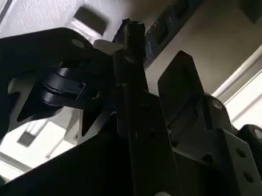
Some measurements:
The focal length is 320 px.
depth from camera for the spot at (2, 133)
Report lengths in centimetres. Looks like 7.1 cm.
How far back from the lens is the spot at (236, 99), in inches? About 7.6 in.
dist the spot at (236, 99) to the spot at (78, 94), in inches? ~4.7 in
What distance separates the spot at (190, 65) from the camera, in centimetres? It's about 13.9 cm away.
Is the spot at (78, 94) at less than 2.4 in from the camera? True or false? False
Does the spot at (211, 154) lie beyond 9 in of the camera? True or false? False
